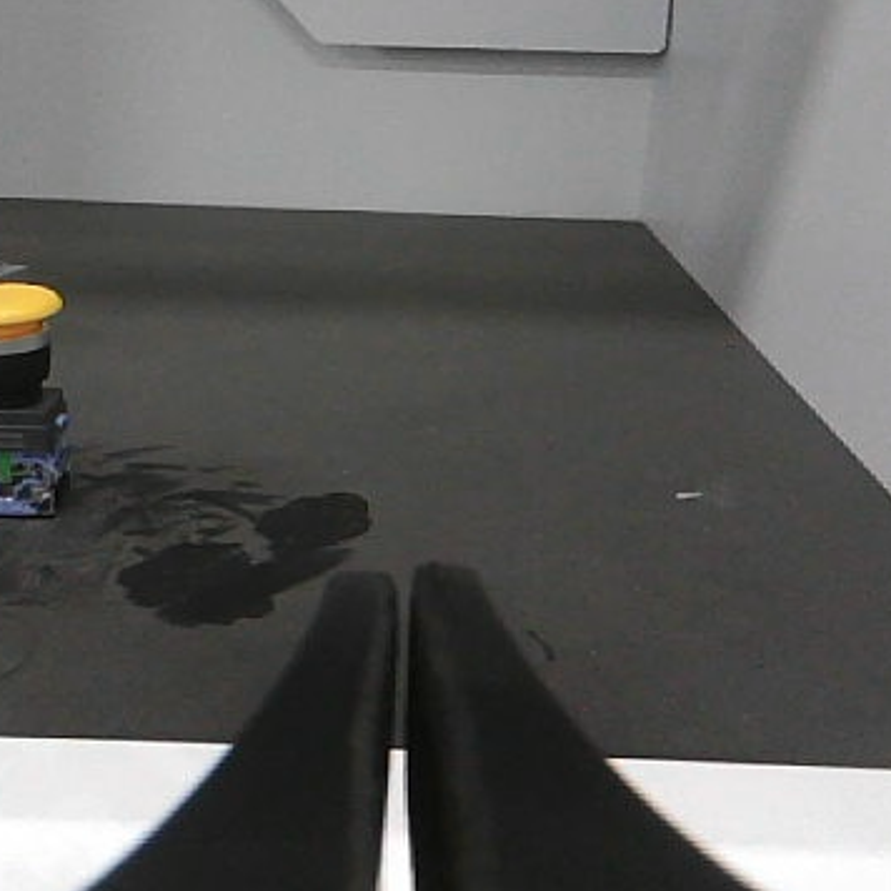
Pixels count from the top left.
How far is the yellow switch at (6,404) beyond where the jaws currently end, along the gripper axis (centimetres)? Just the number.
28.8

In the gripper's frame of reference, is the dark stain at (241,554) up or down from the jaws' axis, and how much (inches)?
5.5 down

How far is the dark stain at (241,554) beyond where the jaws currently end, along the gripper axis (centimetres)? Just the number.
25.7

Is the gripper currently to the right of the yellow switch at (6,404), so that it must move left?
Yep

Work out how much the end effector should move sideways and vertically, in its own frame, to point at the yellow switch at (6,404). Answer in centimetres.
13.2 left; 9.8 down

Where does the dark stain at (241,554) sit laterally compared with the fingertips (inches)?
2.0 left

